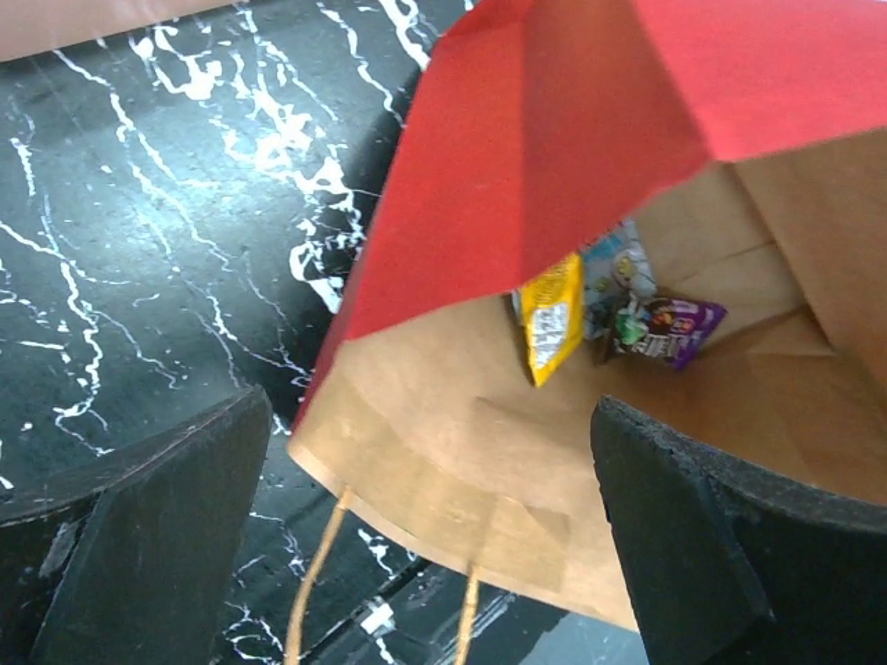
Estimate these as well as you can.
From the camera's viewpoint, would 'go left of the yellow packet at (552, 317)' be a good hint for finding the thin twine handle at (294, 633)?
Yes
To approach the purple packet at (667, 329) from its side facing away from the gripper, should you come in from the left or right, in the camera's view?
Right
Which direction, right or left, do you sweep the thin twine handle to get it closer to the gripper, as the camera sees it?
Right
